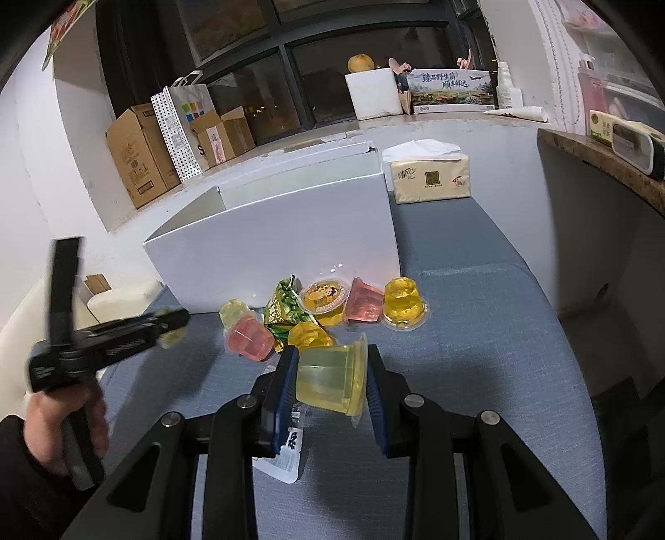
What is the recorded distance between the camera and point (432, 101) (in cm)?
58.8

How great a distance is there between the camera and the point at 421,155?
341 mm

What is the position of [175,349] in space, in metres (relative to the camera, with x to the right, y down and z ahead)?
(-0.187, 0.076, 0.267)

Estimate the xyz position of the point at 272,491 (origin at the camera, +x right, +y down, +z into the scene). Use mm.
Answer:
(-36, 136, 127)

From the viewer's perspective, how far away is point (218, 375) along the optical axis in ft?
0.72

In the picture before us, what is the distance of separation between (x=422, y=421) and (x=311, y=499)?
0.12m

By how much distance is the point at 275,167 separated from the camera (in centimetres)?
37.3

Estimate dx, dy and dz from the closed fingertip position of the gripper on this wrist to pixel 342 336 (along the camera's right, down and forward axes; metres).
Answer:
(0.012, 0.007, 0.093)

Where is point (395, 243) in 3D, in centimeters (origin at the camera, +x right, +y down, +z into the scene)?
(5.8, -3.7, 21.0)

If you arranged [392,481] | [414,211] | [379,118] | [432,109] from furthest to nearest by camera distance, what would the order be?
[379,118] → [432,109] → [414,211] → [392,481]

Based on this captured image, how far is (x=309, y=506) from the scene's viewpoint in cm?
11.5

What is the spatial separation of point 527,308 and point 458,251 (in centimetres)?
11.1

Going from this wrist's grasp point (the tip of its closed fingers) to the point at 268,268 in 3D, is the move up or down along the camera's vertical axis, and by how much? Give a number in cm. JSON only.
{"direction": "up", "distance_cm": 5.5}

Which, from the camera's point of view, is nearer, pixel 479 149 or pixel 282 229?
pixel 282 229

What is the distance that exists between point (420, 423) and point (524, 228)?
2.272ft

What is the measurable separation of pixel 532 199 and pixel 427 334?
0.56 metres

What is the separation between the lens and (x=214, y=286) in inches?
10.70

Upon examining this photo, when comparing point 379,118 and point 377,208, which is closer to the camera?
point 377,208

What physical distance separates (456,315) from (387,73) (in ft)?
2.68

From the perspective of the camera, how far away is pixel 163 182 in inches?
28.73

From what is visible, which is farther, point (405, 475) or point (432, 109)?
point (432, 109)

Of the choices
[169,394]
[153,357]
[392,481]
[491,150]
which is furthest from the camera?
[491,150]

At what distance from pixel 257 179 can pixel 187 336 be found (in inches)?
10.60

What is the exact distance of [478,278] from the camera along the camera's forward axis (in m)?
0.23

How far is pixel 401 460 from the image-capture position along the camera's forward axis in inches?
5.04

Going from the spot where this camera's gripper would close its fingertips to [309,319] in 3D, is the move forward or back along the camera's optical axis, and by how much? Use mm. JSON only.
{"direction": "forward", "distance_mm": 88}

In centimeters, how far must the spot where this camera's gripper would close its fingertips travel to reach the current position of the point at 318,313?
8.5
